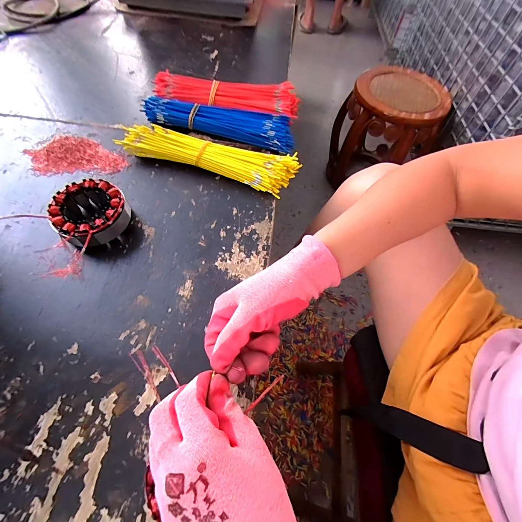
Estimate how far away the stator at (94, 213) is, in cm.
35.2
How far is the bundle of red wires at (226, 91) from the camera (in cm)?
49.3
